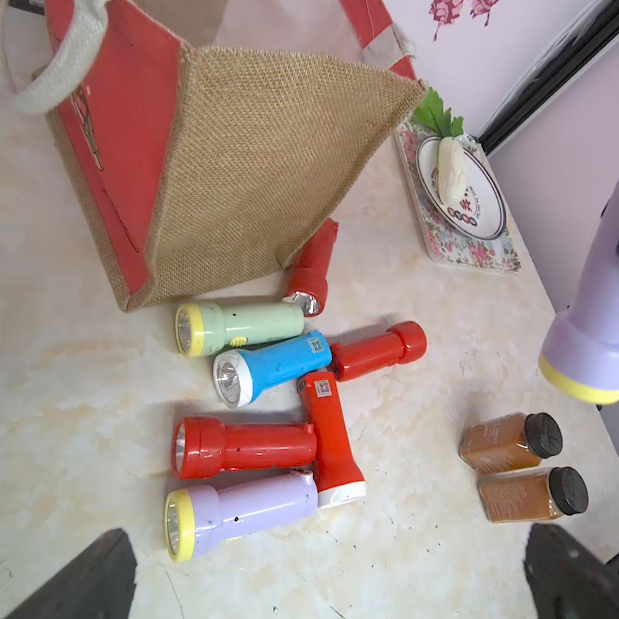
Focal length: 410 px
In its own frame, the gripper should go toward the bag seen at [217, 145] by 66 millimeters to the left and 64 millimeters up.
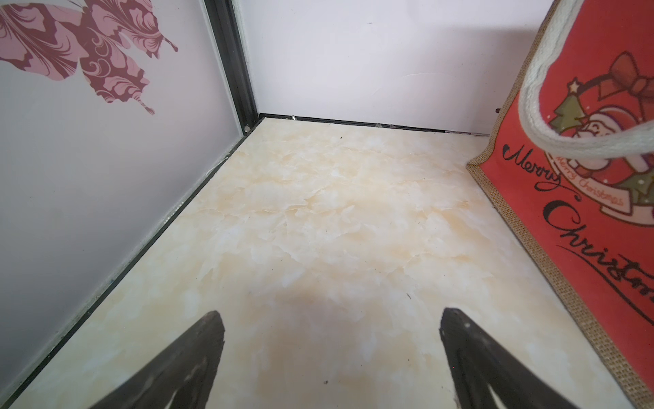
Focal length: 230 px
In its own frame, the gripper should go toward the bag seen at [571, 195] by 197 millimeters to the right and 5 millimeters up.
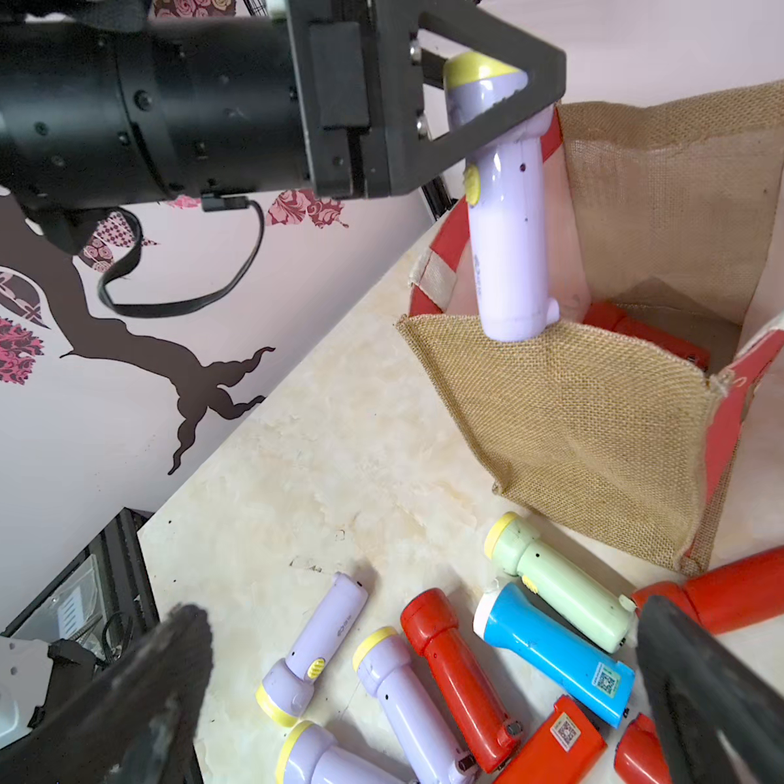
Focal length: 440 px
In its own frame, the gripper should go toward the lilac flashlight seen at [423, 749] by 1 millimeter to the left and 289 millimeters down.
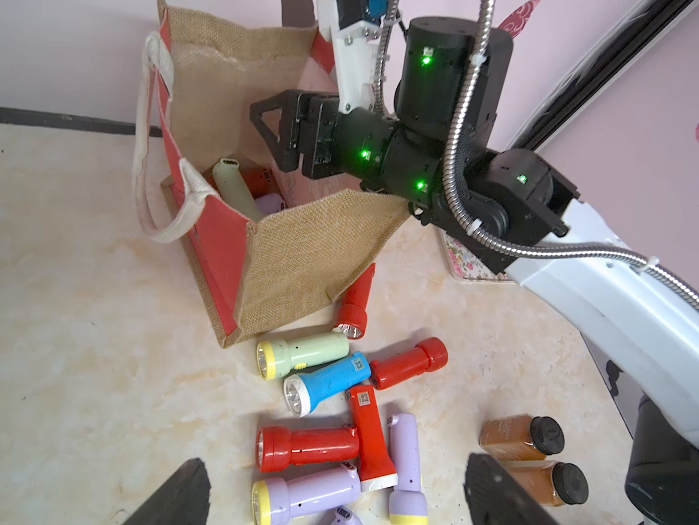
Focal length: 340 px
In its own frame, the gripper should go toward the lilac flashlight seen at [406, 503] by 85 millimeters to the right and 303 millimeters down.
